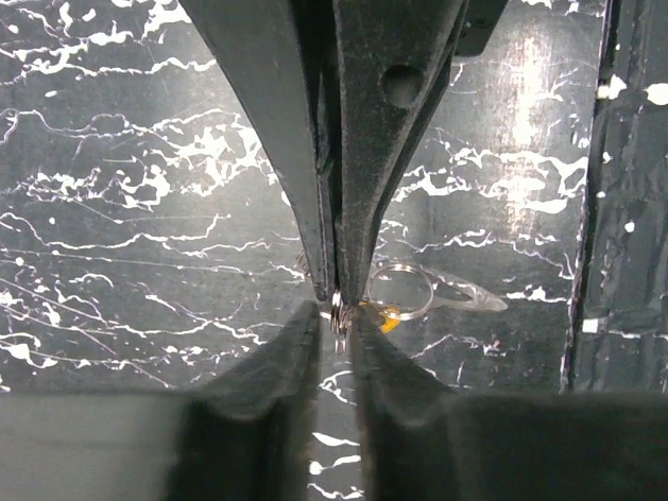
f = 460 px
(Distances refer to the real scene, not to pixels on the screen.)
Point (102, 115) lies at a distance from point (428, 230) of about 272 millimetres.
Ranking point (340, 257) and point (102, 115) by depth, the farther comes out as point (102, 115).
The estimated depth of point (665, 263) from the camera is 313 millimetres.
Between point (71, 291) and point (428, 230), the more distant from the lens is point (71, 291).
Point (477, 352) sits 340 millimetres from the camera.
